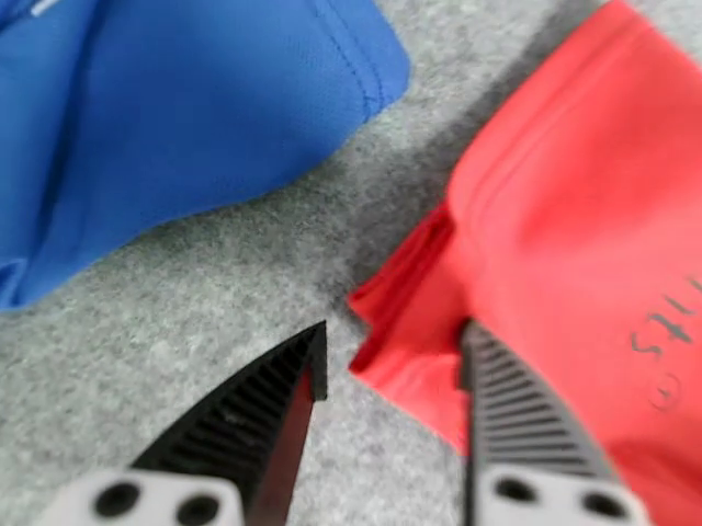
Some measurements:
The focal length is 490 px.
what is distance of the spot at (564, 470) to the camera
about 3.1 inches
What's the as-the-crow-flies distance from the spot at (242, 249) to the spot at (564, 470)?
about 4.0 inches
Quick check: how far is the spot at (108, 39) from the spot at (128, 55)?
about 0.3 inches
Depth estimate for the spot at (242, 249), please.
about 5.7 inches
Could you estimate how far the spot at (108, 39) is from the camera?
about 5.3 inches
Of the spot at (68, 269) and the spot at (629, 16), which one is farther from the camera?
the spot at (629, 16)
